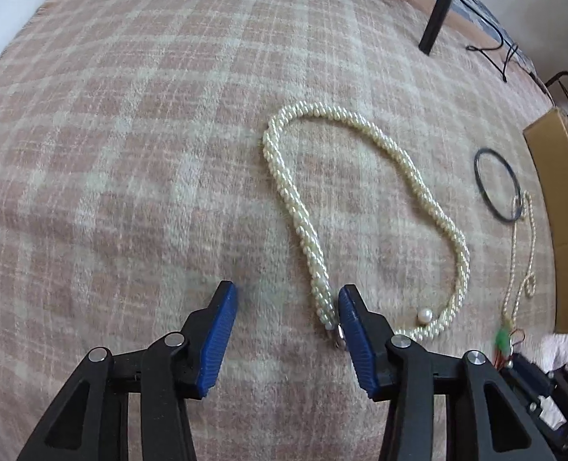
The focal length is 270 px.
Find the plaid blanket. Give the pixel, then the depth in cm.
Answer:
(112,166), 11.6 cm

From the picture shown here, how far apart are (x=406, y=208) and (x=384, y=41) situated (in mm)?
167

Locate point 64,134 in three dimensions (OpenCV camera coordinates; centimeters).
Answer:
(-13.4, -5.7, 11.2)

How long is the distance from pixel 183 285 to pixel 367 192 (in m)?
0.106

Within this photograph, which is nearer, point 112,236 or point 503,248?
point 112,236

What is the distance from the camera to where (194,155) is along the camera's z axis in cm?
12.6

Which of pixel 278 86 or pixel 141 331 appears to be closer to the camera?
pixel 141 331

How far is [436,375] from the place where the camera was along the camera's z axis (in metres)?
0.065

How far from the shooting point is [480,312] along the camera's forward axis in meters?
0.140

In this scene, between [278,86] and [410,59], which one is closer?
[278,86]

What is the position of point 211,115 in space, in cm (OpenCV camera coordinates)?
(-4.0, -6.3, 13.4)

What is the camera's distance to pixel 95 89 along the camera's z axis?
12.2 cm

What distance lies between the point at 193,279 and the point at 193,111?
9.1 centimetres

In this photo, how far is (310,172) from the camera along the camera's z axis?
0.138 m

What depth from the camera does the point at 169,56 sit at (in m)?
0.138

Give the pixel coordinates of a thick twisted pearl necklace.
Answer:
(371, 209)

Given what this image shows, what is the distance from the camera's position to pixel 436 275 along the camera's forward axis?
13.9 centimetres

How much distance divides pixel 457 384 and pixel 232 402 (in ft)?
0.314

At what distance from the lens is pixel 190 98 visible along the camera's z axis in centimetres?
13.4
